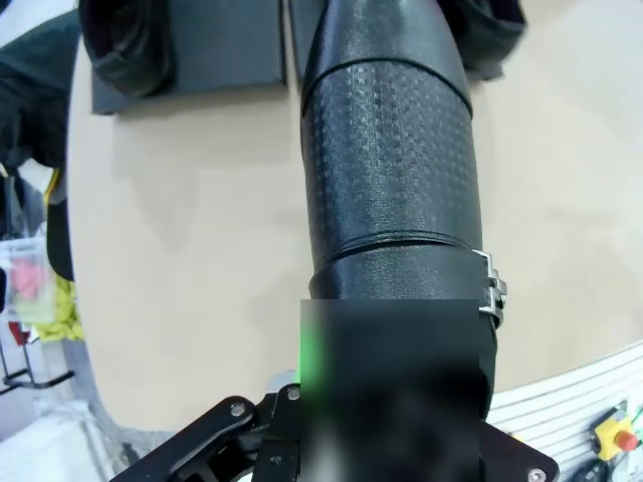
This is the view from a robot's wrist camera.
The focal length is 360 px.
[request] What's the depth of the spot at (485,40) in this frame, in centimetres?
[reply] 24.5
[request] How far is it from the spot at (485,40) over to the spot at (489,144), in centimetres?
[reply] 15.9
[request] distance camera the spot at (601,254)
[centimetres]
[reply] 38.5
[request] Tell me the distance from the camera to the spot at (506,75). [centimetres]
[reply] 38.2
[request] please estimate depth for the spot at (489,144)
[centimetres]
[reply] 38.3
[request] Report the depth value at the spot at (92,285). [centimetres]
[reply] 38.4
